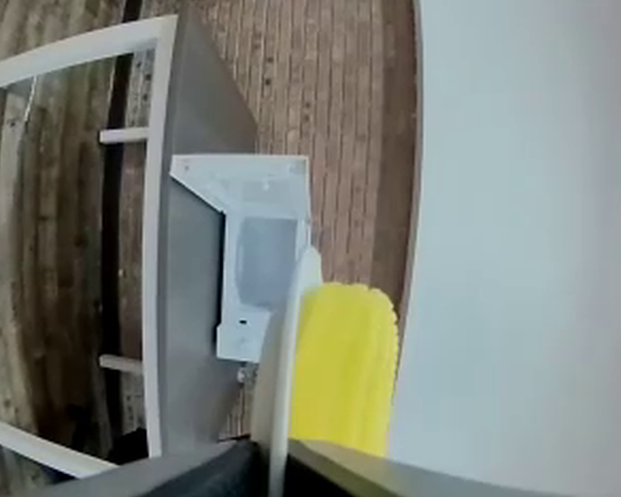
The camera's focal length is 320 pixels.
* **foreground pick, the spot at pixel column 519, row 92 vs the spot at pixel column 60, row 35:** The spot at pixel column 60, row 35.
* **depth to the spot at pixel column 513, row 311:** 1.25m.
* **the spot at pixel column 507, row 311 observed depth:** 1.25m.
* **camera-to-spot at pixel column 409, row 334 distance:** 1.26m.
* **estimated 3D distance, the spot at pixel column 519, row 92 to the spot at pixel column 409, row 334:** 1.13m.
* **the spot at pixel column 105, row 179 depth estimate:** 1.35m.
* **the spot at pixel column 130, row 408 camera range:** 1.38m.
